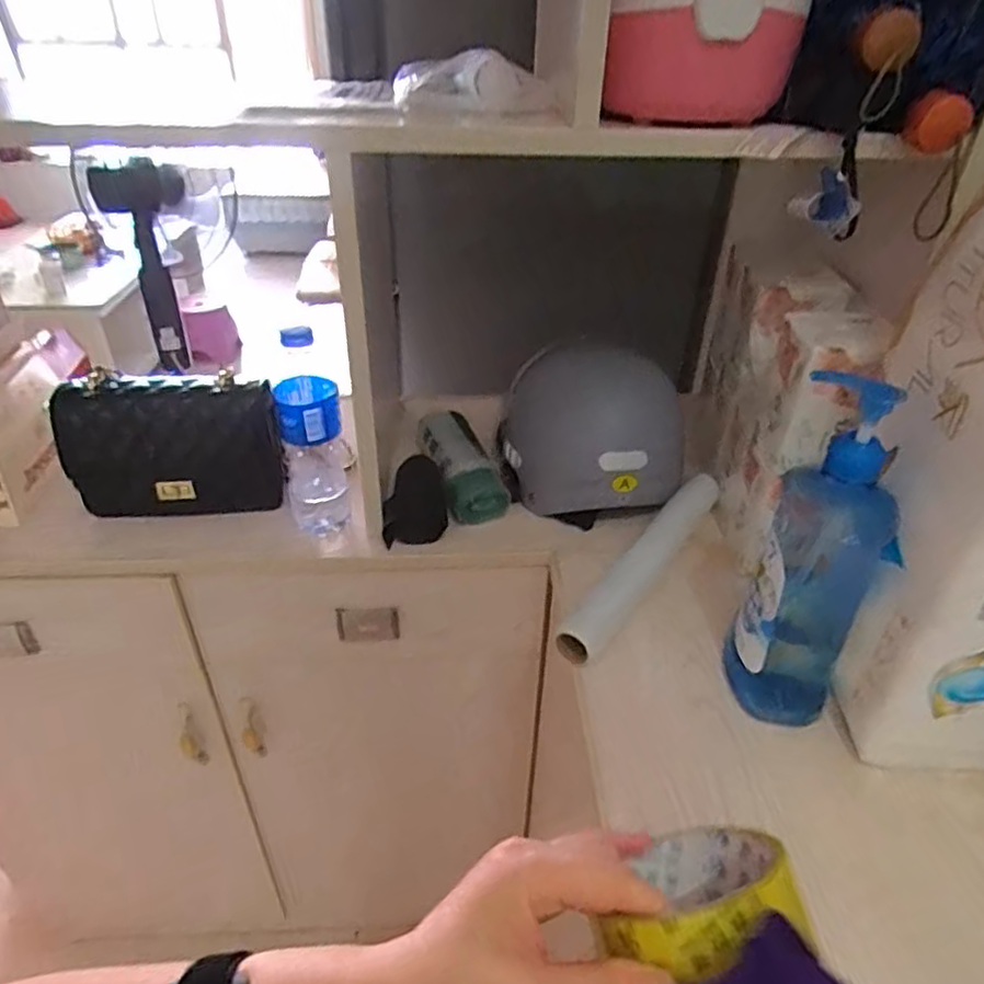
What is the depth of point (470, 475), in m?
0.80
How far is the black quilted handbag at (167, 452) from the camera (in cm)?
76.0
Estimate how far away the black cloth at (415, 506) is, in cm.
78.2
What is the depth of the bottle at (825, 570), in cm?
51.5
